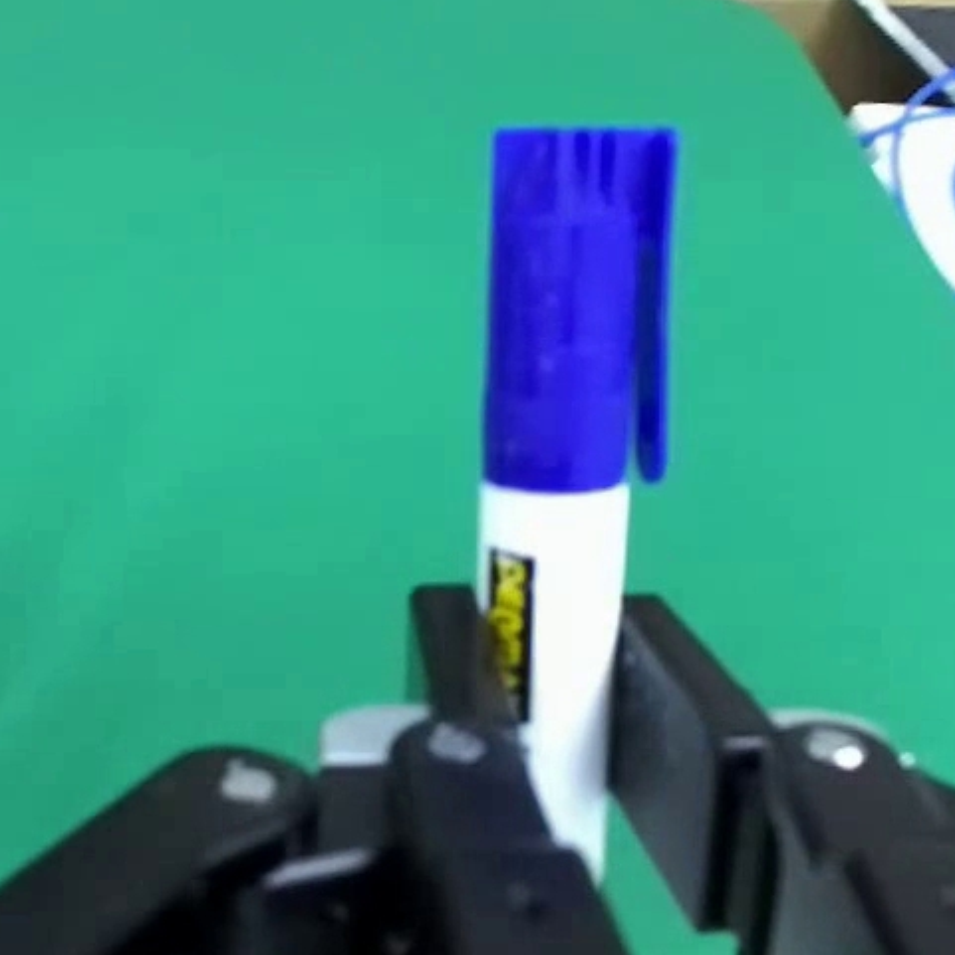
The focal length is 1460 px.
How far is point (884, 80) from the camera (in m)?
1.369
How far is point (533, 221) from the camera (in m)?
0.156
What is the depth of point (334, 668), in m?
0.517
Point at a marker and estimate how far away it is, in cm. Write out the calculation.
Pixel: (580, 213)
Edge pixels: (482, 496), (629, 502)
Apparent span = √((629 - 482)² + (502 - 496)²) = 147 px
True span ≈ 1.6 cm
Distance from the camera = focal length × true span / apparent span = 1460 × 1.6 / 147 = 15.9 cm
